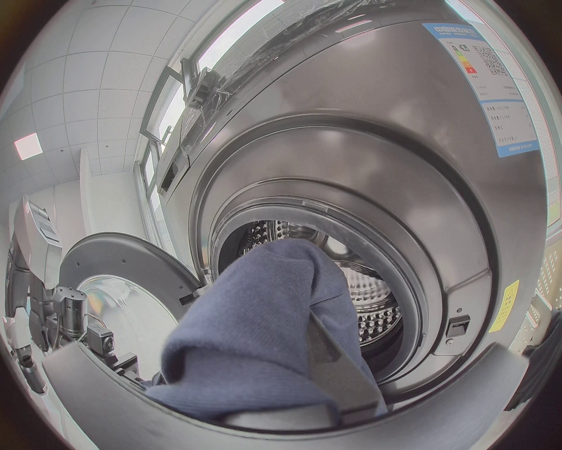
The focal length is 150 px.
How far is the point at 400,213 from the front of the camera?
90mm

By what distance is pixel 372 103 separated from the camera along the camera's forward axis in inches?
2.89

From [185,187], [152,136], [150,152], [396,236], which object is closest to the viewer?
[396,236]

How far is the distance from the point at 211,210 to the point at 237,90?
0.161m

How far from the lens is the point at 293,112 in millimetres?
104

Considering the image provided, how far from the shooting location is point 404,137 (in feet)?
0.233

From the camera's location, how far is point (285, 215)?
0.138m

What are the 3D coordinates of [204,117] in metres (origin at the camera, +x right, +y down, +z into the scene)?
(-0.097, -0.133, 0.153)

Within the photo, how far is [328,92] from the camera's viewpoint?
0.280 ft

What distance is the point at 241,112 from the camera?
0.420 feet

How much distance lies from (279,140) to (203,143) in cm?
11.8

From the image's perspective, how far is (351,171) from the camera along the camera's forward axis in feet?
0.332

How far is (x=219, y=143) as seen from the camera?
15.7 centimetres

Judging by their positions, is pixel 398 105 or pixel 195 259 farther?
pixel 195 259

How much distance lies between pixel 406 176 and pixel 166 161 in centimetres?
37.9

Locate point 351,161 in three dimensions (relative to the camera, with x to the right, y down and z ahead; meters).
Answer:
(0.050, -0.045, 0.098)

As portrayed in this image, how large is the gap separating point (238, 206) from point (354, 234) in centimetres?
12.9

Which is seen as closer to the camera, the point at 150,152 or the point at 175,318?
the point at 175,318

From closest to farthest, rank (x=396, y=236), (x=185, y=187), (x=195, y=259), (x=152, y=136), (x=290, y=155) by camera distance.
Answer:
(x=396, y=236) → (x=290, y=155) → (x=185, y=187) → (x=195, y=259) → (x=152, y=136)

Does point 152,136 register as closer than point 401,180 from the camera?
No

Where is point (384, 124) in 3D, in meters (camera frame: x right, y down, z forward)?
(0.065, -0.064, 0.075)

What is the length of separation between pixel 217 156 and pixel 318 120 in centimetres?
12.7

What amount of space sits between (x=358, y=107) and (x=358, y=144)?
0.026 metres
